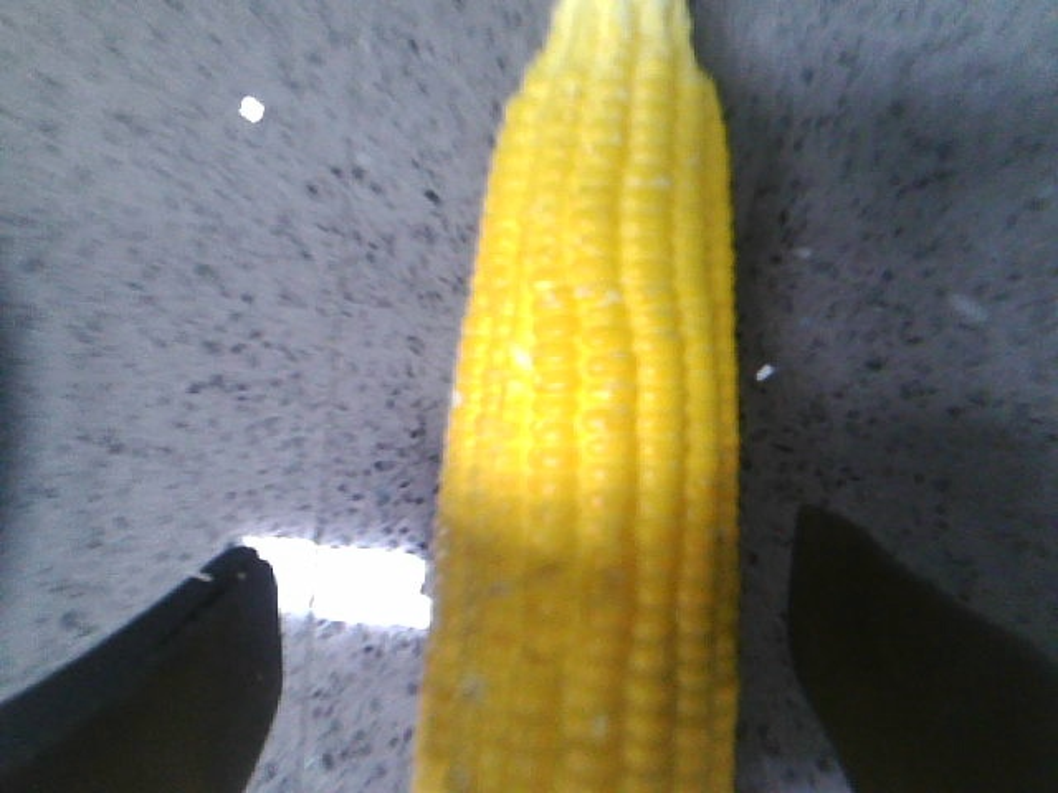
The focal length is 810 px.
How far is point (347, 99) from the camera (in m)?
0.177
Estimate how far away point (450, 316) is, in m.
0.169
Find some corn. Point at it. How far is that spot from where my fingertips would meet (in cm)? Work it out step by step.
Where the fingertips would meet: at (544, 600), depth: about 11.7 cm
Corn: at (586, 445), depth: about 11.8 cm
Forward = object depth - fingertip depth = 11.8 - 11.7 = 0.1 cm
Right of the fingertips: about 0.6 cm
Down from the fingertips: about -2.2 cm
Distance = sqrt(forward^2 + right^2 + down^2) = sqrt(0.1^2 + 0.6^2 + (-2.2)^2) = 2.3 cm
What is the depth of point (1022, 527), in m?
0.148
